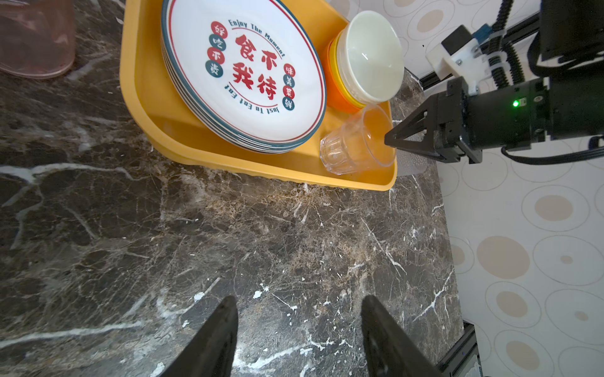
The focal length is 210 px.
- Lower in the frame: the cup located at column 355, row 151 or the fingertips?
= The fingertips
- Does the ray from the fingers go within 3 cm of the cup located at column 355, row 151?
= No
